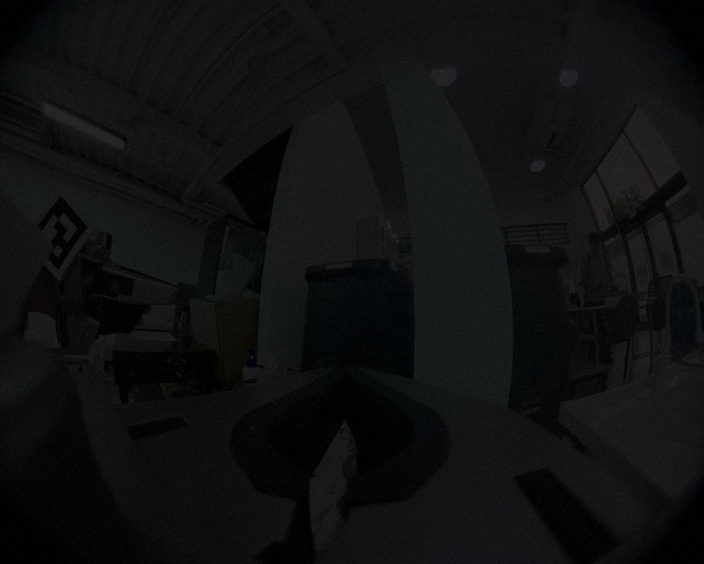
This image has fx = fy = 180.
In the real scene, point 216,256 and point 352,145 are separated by 2.3 metres, point to point.
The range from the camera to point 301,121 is 1.2 metres.
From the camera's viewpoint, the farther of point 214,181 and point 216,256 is point 214,181.
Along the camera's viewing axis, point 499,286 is 0.3 metres out.
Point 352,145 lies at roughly 2.2 metres from the camera.
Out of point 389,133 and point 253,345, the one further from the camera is point 389,133.
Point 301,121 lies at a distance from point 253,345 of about 1.8 metres.
